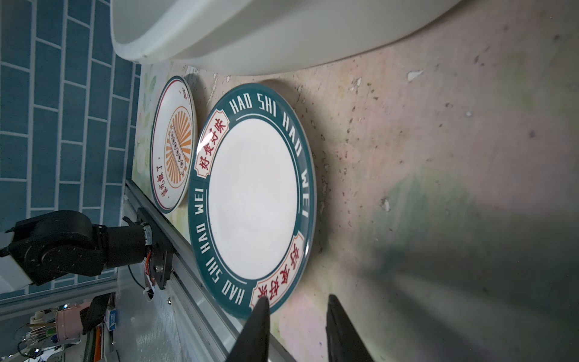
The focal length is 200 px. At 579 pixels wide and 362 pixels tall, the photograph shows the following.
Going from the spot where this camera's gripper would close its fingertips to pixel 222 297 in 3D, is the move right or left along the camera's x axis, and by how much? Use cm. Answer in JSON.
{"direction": "left", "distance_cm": 6.4}

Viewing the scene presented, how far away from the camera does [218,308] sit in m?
0.223

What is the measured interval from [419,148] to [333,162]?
0.155 feet

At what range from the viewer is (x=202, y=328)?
24.7cm

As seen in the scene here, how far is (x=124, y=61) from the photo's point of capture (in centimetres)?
52.3

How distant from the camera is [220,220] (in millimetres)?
211

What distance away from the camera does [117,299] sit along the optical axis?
1.999 ft

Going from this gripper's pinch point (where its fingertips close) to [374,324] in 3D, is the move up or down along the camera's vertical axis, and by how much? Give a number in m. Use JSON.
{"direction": "down", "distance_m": 0.018}

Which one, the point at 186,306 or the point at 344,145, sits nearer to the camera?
the point at 344,145

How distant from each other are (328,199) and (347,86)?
6.6cm

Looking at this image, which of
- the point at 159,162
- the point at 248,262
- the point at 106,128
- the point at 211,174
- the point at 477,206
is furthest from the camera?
the point at 106,128

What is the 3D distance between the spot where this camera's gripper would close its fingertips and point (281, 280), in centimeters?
4.5

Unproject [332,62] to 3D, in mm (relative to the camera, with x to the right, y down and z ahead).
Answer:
(25, -77, 132)

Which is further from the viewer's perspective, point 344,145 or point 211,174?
point 211,174

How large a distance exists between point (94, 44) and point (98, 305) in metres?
0.662

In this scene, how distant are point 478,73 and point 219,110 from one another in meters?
0.188

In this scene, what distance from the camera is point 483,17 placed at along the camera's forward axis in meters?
0.084

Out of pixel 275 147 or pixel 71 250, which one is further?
pixel 71 250

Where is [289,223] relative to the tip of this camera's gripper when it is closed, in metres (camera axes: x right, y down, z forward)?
(-0.002, -0.027, 0.053)

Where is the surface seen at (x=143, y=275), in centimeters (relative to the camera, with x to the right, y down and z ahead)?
(-31.4, 16.6, 42.1)

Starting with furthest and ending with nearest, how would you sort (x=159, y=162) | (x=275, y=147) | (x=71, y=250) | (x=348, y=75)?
(x=159, y=162), (x=71, y=250), (x=275, y=147), (x=348, y=75)

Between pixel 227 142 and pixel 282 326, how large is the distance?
0.527 ft

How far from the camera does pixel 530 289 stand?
0.074 meters

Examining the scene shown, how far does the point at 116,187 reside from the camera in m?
0.567

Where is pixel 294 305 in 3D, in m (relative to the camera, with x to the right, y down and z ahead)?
(0.000, 0.079, 0.149)

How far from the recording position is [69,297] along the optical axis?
0.576m
